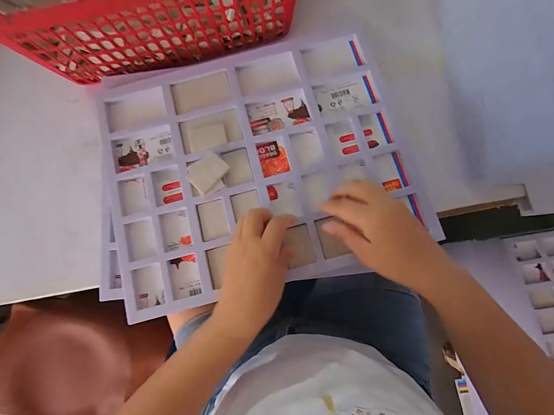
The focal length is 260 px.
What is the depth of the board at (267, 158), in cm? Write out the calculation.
Endpoints: (100, 292), (438, 217)
True size: about 50.4 cm
Apparent size = sqrt((438 - 100)^2 + (292 - 217)^2) = 346 px
Distance from the camera = focal length * true size / apparent size = 260 * 50.4 / 346 = 37.9 cm
